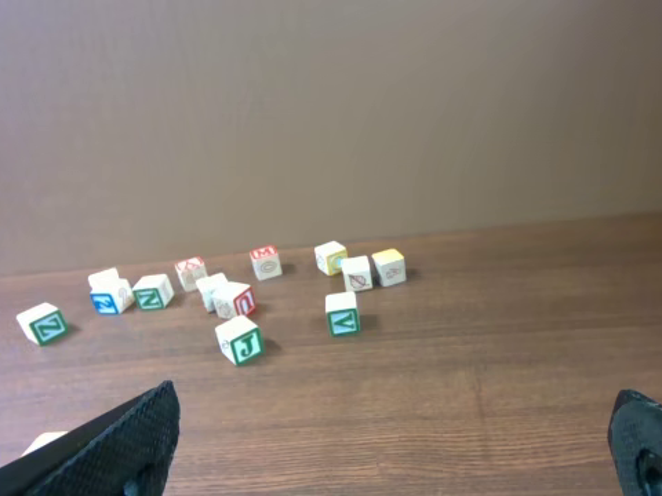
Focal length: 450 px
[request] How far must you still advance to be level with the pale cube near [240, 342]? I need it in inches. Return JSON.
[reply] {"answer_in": 10.3}
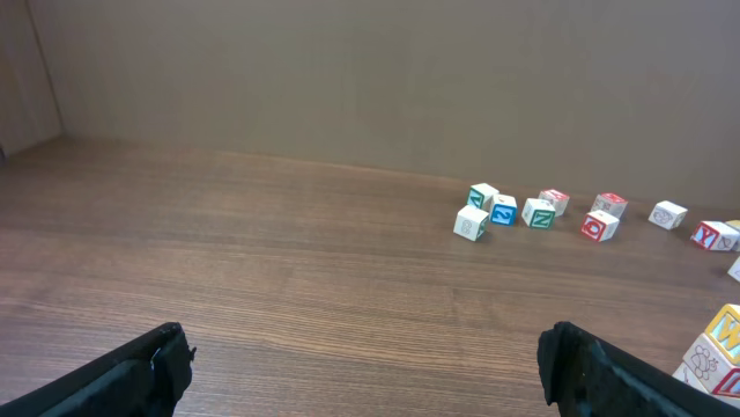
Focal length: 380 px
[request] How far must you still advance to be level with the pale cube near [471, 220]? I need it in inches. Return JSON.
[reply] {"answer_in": 13.2}
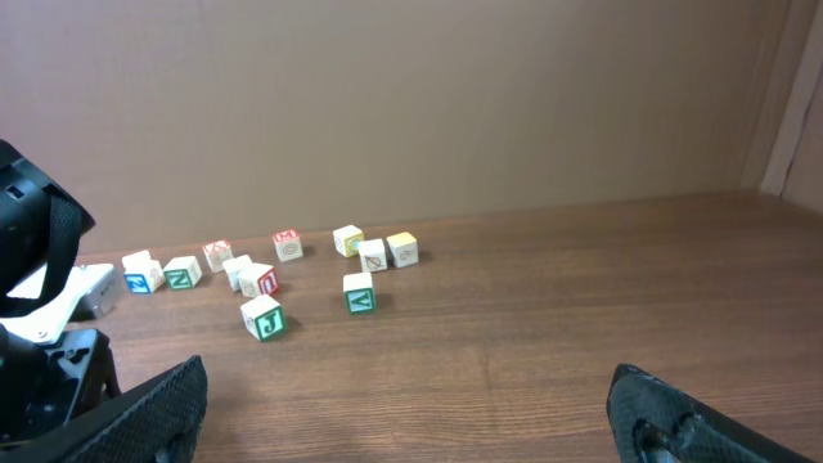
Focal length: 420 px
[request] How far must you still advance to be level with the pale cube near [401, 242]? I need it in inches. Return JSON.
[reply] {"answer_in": 15.4}
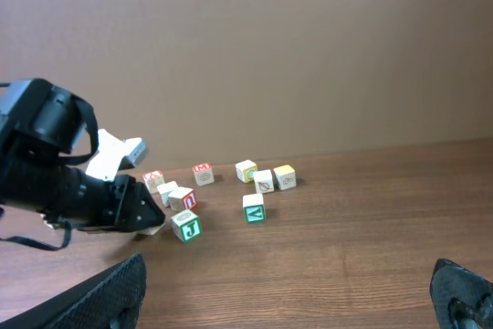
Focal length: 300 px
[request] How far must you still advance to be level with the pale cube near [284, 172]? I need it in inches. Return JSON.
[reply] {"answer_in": 15.4}
